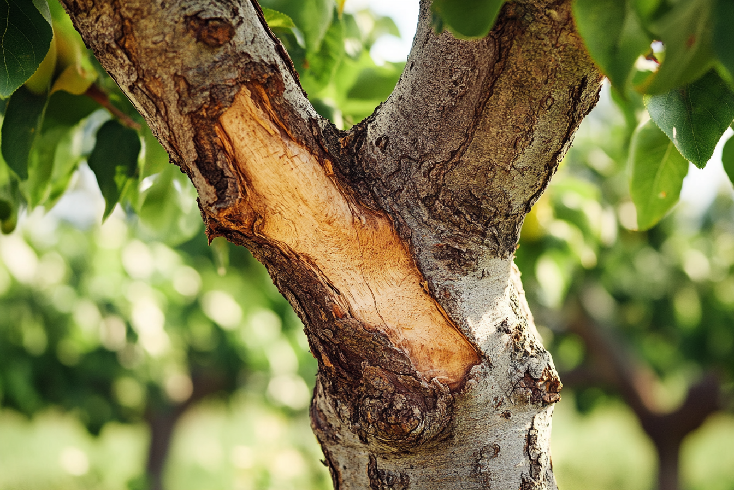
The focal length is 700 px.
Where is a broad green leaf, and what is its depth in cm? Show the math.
Location: (654, 173)
Endpoints: (651, 119), (654, 225)
Span in the image = √((654 − 651)² + (225 − 119)²) = 106 px
Physical span ≈ 7.4 cm
Depth = focal length × physical span / span in the image = 700 × 7.4 / 106 = 48.9 cm
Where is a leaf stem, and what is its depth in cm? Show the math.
Location: (110, 107)
Endpoints: (88, 88), (138, 130)
Span in the image = √((138 − 88)² + (130 − 88)²) = 65 px
Physical span ≈ 4.8 cm
Depth = focal length × physical span / span in the image = 700 × 4.8 / 65 = 51.7 cm
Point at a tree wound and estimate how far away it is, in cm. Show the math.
Location: (337, 240)
Endpoints: (222, 115), (462, 381)
Span in the image = √((462 − 222)² + (381 − 115)²) = 358 px
Physical span ≈ 20.0 cm
Depth = focal length × physical span / span in the image = 700 × 20.0 / 358 = 39.1 cm
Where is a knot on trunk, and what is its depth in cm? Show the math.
Location: (380, 389)
Endpoints: (317, 335), (439, 439)
Span in the image = √((439 − 317)² + (439 − 335)²) = 160 px
Physical span ≈ 9.0 cm
Depth = focal length × physical span / span in the image = 700 × 9.0 / 160 = 39.4 cm
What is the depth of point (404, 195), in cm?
39.7
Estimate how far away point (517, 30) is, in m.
0.354
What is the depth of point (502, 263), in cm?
41.4
